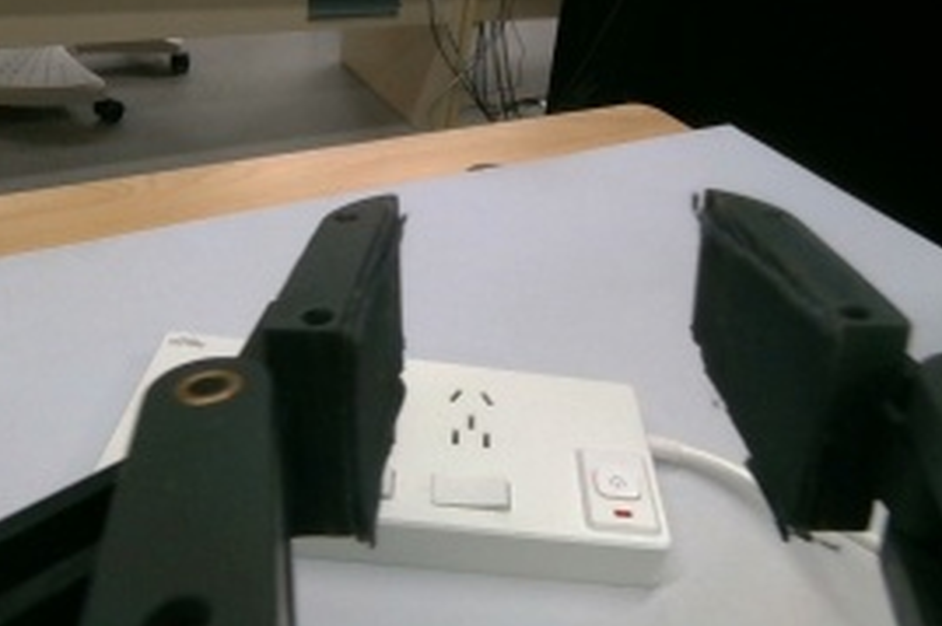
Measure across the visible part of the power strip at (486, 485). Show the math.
True size: about 8.5 cm
Edge pixels: (479, 572), (496, 374)
Size in pixels = sqrt((496 - 479)^2 + (572 - 374)^2) = 199 px
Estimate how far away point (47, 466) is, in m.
0.297
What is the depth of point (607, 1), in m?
1.542
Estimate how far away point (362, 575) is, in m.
0.281
